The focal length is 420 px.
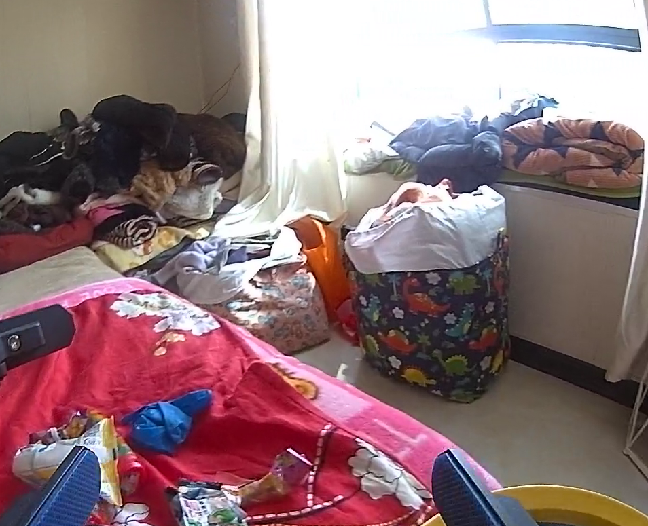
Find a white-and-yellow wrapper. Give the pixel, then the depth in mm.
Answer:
(97, 440), 266 mm

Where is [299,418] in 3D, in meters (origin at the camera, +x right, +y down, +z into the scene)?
(-0.020, 0.136, 0.349)

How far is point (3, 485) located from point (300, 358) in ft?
4.371

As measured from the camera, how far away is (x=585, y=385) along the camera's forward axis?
122.0 centimetres

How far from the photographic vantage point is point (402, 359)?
1.273 meters

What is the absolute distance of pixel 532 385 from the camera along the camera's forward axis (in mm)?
1278

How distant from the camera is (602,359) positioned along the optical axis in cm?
117.3

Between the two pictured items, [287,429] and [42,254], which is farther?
[42,254]

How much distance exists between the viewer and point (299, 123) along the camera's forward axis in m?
1.816

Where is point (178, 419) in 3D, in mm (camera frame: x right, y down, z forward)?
(-131, 140, 342)

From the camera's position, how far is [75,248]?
4.912 feet

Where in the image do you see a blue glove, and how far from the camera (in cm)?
(163, 421), 33.2 cm

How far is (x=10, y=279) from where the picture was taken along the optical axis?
1.115 meters

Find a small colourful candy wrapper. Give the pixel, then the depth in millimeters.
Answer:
(278, 476), 282 millimeters

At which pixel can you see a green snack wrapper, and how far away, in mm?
(214, 520), 229 mm

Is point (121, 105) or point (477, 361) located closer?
point (477, 361)

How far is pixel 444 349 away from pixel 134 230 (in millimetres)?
1310

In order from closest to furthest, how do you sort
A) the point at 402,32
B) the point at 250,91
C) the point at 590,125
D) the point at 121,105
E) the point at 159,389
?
the point at 159,389
the point at 590,125
the point at 121,105
the point at 250,91
the point at 402,32

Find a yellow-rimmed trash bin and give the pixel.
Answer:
(527,501)

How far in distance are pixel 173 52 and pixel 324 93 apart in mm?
1335

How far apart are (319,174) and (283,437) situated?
1603 millimetres

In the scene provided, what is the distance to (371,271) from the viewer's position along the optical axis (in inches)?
48.68

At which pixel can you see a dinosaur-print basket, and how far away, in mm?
(431, 320), 1162 mm
